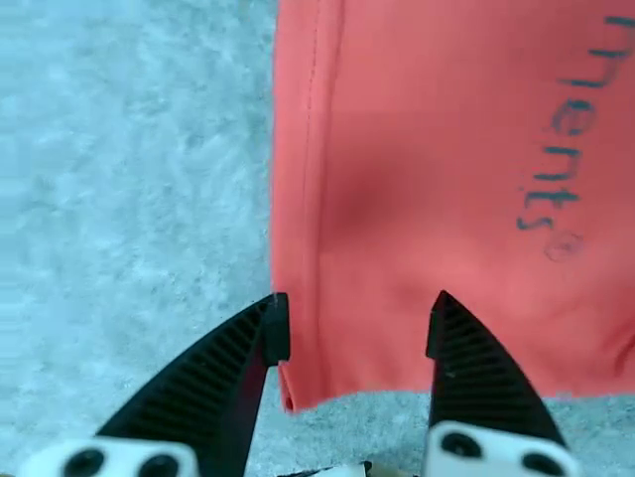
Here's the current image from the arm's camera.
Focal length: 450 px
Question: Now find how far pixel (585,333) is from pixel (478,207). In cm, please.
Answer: The 3D distance between pixel (478,207) and pixel (585,333) comes to 7 cm.

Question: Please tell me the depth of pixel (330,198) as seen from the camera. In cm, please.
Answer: Pixel (330,198) has a depth from the camera of 14 cm.

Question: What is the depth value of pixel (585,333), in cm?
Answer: Pixel (585,333) lies at roughly 17 cm from the camera.

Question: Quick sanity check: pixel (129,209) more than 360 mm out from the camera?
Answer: Nope.

